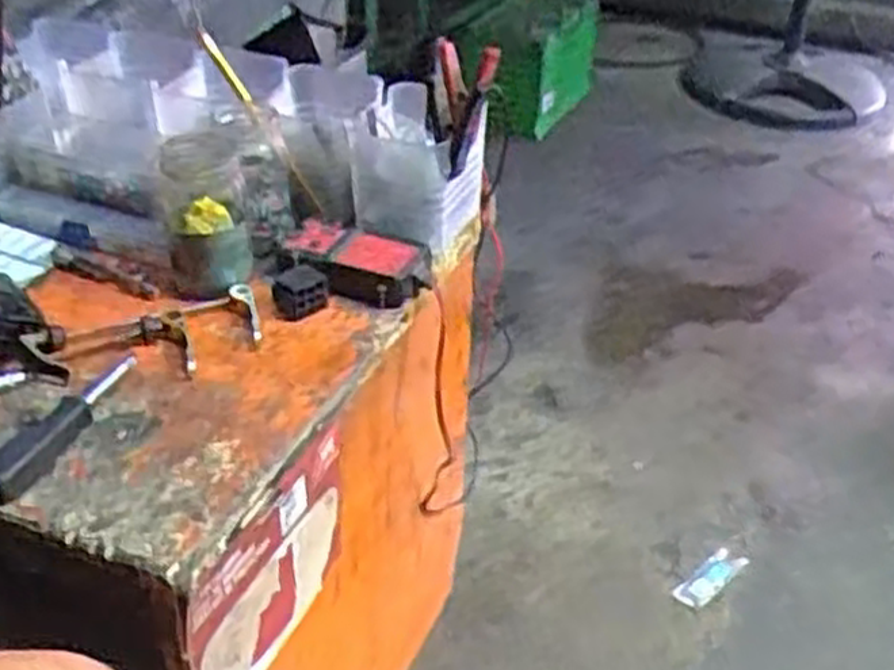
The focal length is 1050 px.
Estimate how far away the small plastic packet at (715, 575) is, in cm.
120.3
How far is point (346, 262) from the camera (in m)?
0.779
